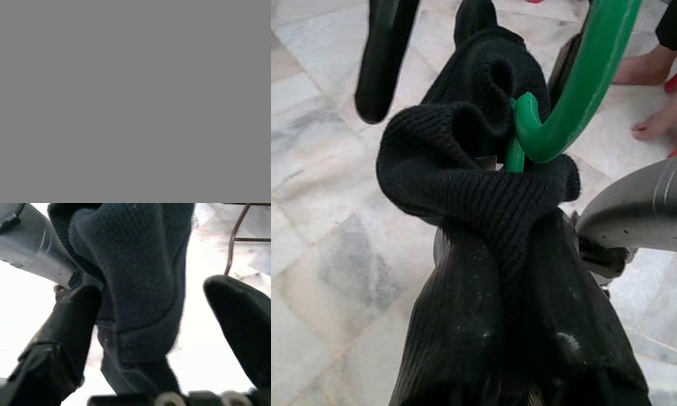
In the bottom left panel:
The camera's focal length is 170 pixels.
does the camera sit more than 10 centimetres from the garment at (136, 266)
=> no
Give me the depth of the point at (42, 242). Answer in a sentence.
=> The point at (42, 242) sits 22.6 centimetres from the camera.
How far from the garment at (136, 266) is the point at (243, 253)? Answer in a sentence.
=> Measured in 3D, the distance from the point at (243, 253) to the garment at (136, 266) is 105.6 centimetres.
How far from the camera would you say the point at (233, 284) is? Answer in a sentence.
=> From where the picture was taken, the point at (233, 284) is about 8.1 centimetres away.
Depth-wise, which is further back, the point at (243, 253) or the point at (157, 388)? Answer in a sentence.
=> Out of the point at (243, 253) and the point at (157, 388), the one further from the camera is the point at (243, 253).
